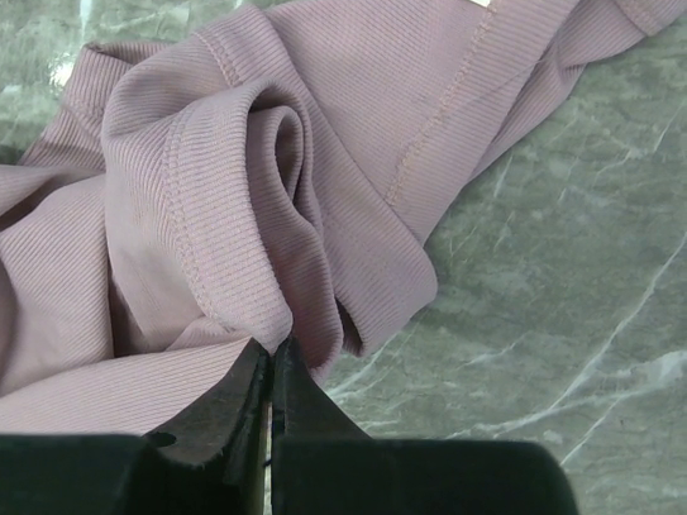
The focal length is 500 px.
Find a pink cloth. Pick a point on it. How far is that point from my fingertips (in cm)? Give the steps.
Where the fingertips would meet: pixel (274, 346), depth ~ 14.9 cm
Pink cloth: pixel (233, 185), depth ~ 13.7 cm
Ahead = object depth - fingertip depth = 13.7 - 14.9 = -1.2 cm
Right of the fingertips ~ -1.1 cm
Down from the fingertips ~ -4.6 cm
Straight-line distance = sqrt(ahead**2 + right**2 + down**2) = sqrt((-1.2)**2 + (-1.1)**2 + (-4.6)**2) = 4.9 cm
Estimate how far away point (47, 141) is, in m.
0.203
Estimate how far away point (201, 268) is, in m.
0.142
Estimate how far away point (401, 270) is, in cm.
18.5
